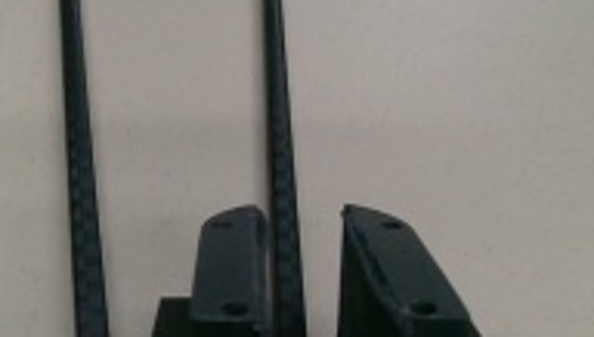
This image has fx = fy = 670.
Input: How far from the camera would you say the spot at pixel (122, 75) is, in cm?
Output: I'd say 14.9 centimetres.
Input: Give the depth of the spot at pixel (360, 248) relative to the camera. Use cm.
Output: Estimated at 8.9 centimetres.
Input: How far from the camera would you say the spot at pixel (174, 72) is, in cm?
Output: About 15.3 centimetres.
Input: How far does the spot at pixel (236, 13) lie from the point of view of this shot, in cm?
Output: The camera is 17.2 centimetres from the spot at pixel (236, 13).
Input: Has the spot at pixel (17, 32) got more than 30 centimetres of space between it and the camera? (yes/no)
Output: no
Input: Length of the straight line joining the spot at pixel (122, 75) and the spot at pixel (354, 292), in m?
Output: 0.085 metres or so.
